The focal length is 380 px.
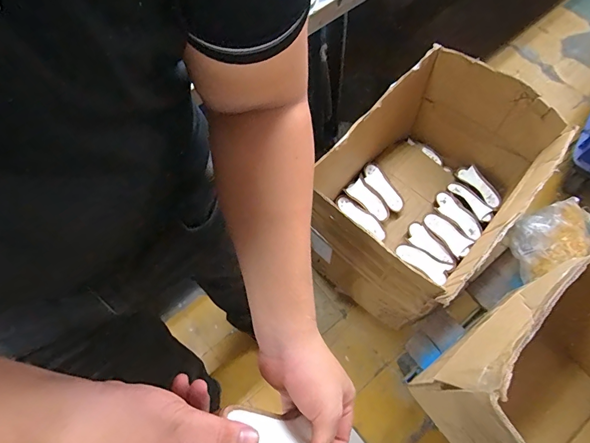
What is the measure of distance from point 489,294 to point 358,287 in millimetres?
355

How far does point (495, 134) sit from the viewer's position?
120.9cm

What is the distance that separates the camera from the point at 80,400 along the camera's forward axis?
0.29 metres

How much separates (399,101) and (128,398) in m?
1.24

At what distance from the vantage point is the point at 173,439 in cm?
29.0

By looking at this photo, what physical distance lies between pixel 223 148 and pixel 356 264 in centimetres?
70.0

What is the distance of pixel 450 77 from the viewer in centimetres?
113.9

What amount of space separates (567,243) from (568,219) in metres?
0.07

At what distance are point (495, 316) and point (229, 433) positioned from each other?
60.5cm

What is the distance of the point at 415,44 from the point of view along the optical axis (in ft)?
6.22

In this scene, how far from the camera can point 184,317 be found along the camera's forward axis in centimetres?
130.0

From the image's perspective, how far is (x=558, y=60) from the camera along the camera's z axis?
1.71 metres

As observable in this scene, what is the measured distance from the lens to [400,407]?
114.7 centimetres

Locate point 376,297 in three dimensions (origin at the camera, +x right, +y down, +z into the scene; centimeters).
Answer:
(23.5, 21.9, 107.4)

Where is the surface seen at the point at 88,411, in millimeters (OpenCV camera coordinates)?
(-154, 142, 287)

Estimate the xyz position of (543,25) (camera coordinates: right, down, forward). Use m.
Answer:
(1.228, -0.967, 1.815)

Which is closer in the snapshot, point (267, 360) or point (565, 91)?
point (267, 360)

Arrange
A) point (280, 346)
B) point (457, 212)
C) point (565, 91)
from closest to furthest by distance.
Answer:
point (280, 346) < point (457, 212) < point (565, 91)

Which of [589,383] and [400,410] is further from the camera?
[400,410]

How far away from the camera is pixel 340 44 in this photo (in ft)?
3.72

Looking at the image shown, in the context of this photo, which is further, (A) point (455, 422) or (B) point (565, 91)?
(B) point (565, 91)

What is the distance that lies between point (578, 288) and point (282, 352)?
28.37 inches

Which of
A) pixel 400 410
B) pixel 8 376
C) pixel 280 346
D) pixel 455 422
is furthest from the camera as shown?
pixel 400 410
